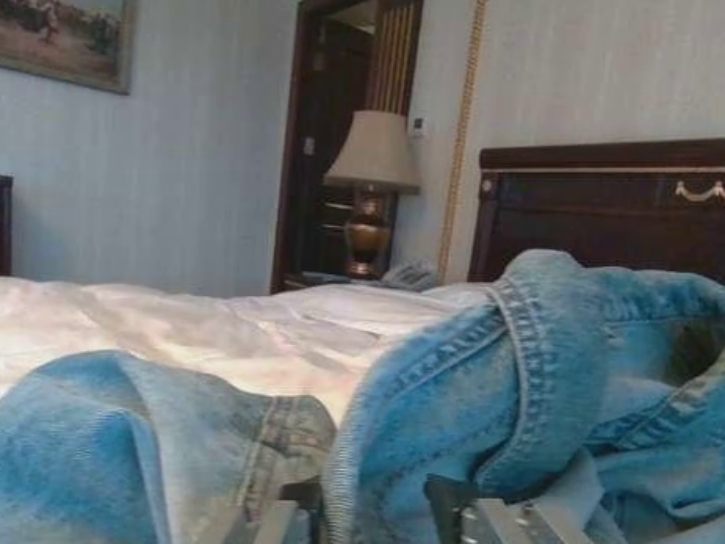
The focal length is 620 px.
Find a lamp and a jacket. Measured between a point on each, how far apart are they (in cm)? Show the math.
Lamp: pixel (371, 165), depth ≈ 260.3 cm
Jacket: pixel (528, 395), depth ≈ 25.0 cm
Gap in the image plane ≈ 81.1 cm
Depth gap = 260.3 - 25.0 = 235.3 cm
Total distance = sqrt(gap in the image plane^2 + depth gap^2) = sqrt(81.1^2 + 235.3^2) = 248.9 cm
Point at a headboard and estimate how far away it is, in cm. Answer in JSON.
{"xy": [653, 206], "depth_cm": 190.7}
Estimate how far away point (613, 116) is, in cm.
206.1
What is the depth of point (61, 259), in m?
3.298
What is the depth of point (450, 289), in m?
2.126
